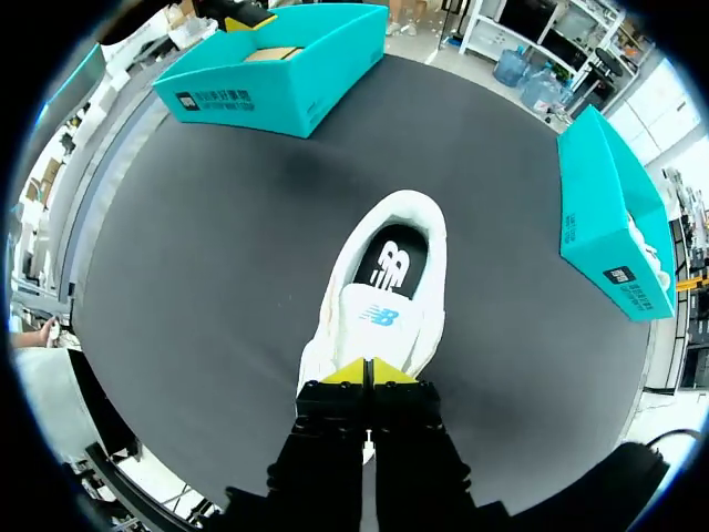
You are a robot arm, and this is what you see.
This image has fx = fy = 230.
### Compute the depth of the point at (337, 276) in camera coordinates.
7.0 inches

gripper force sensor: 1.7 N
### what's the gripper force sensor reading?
the gripper force sensor reads 1.7 N.

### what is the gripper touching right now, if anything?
looks like a white shoe

### Find the distance between the point at (326, 190) and the camera.
10.9 inches

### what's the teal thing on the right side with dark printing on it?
it's an open teal box or bin with some white stuff inside.

### I'd like the distance from the camera to the dark insole at (390, 265).
10.3 inches

### Answer this for the image: the point at (246, 91) closer to the camera than the point at (204, 149)?
Yep

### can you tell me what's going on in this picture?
a black gripper with yellow tips is over a white new balance shoe on a dark grey round surface, with two teal bins near the edges and a cluttered room behind.

